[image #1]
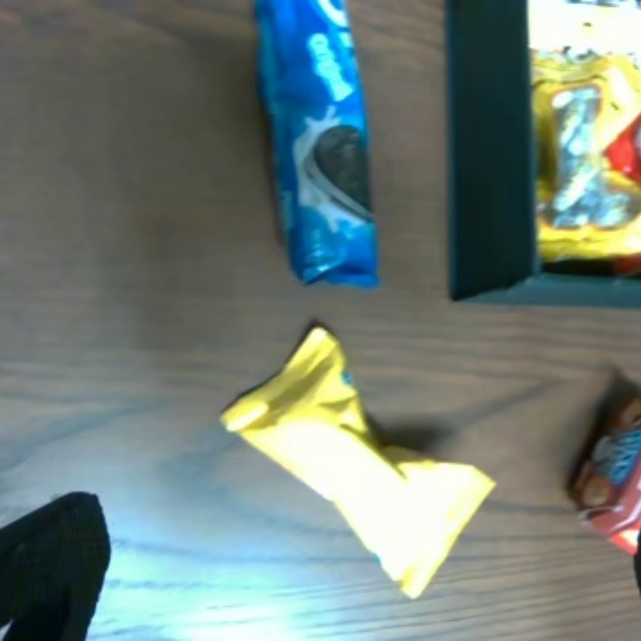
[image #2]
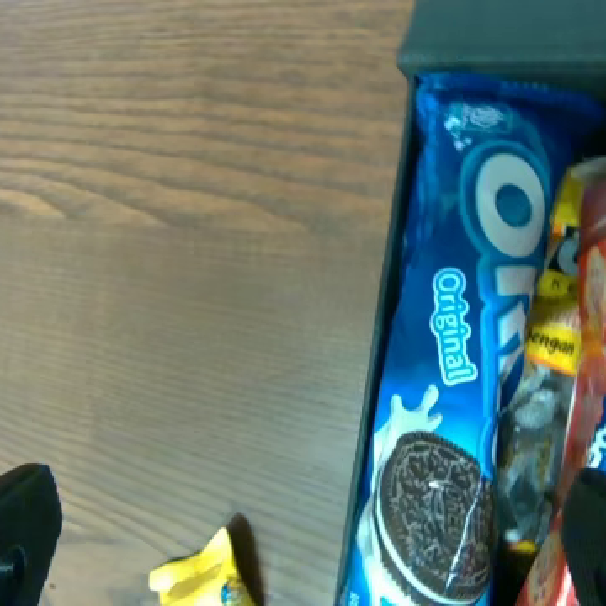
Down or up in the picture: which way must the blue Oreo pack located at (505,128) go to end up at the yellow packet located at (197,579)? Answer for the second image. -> Down
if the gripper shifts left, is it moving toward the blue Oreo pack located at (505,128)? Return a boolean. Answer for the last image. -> False
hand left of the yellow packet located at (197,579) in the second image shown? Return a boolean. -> False
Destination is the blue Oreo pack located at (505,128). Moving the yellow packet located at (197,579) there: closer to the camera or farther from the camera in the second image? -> Closer
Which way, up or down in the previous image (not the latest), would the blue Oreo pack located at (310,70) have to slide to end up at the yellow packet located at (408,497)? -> Down
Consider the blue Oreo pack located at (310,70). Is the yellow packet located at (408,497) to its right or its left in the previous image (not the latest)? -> Right
